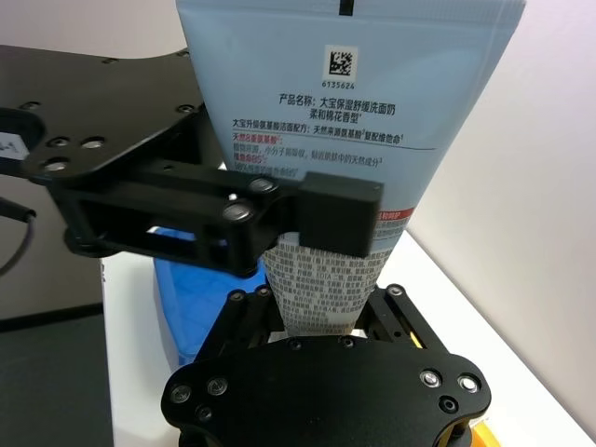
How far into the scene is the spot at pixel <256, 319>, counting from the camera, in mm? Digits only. 142
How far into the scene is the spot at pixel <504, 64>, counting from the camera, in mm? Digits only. 469
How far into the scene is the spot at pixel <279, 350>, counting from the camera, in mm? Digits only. 121
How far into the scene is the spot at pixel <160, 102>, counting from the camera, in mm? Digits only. 98
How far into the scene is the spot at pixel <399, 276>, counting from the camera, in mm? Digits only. 578
